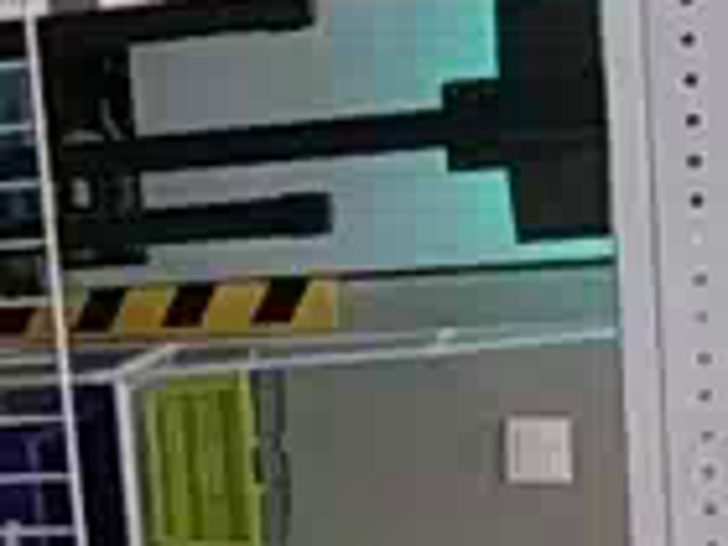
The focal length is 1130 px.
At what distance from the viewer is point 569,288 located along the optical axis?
7.011ft

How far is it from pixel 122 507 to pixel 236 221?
60.2 cm

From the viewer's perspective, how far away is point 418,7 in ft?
7.101

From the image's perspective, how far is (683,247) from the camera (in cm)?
45.5

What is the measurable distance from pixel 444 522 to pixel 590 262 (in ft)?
1.904

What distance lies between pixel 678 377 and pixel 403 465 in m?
1.787

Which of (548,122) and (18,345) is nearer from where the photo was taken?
(548,122)

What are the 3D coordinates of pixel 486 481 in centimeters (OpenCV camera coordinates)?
(23.5, 40.2, 218.6)

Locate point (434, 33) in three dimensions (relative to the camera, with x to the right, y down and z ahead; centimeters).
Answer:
(13.4, -45.9, 215.8)

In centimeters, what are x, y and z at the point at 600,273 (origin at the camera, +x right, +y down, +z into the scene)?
(44.4, -0.1, 212.6)

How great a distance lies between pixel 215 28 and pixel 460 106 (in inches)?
19.45

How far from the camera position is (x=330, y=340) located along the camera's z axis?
2.183 metres

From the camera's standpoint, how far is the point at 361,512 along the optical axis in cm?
224.3

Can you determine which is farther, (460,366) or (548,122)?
(460,366)

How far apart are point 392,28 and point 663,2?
5.829 feet

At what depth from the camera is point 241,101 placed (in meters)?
2.273

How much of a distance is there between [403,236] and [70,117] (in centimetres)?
73.4

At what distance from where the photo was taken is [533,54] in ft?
4.606

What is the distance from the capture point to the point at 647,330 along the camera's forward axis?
1.517ft

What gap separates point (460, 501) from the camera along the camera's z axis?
2201 mm
